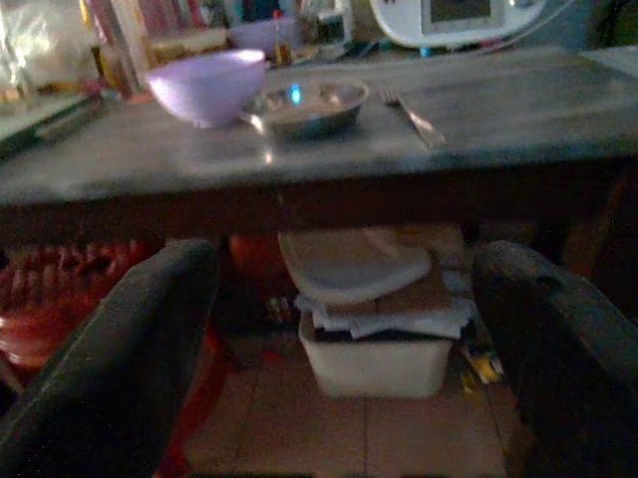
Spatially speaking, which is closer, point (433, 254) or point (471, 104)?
point (471, 104)

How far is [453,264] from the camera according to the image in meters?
0.91

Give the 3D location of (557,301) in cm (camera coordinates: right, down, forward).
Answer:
(4.1, 1.1, 7.1)

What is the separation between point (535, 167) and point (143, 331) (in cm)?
39.1

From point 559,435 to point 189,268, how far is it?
0.245 feet

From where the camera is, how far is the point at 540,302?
73 millimetres

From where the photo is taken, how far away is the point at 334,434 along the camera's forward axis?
0.88m

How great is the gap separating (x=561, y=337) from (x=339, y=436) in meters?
0.91

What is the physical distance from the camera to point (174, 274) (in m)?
0.08

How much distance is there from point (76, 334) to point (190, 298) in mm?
24

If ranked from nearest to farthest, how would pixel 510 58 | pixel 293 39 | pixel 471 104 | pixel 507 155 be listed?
pixel 507 155 → pixel 471 104 → pixel 510 58 → pixel 293 39

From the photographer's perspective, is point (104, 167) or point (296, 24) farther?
point (296, 24)

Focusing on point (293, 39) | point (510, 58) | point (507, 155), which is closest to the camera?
point (507, 155)

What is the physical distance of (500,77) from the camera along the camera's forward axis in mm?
566

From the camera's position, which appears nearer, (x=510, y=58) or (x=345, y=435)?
(x=510, y=58)

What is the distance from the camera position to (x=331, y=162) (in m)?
0.40

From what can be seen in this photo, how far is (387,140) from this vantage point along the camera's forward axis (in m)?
0.41

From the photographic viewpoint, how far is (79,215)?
440 mm

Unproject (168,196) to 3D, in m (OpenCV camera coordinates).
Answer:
(-0.159, -0.043, 0.415)

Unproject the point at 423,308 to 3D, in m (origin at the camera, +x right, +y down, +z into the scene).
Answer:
(0.204, 0.142, 0.830)

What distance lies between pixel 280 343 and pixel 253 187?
30.17 inches

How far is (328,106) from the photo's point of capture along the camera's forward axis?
48.5 cm

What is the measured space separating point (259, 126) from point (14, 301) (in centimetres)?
56.5
